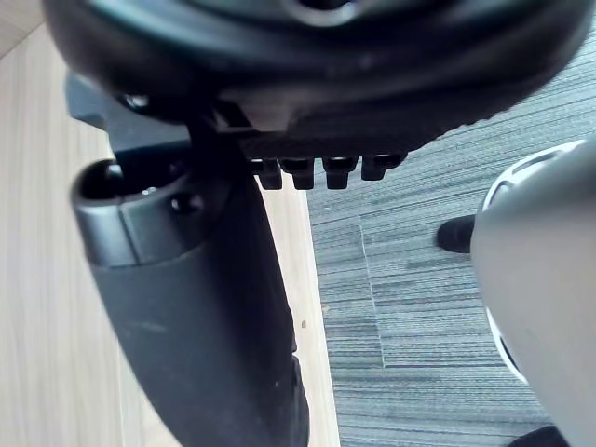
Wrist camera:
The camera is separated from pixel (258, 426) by 2.9 inches.
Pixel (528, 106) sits 20.7 inches from the camera.
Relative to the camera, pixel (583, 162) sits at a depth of 5.2 inches.
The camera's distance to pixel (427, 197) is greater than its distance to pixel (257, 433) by 20.0 inches.
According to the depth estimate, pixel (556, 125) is 20.0 inches from the camera.
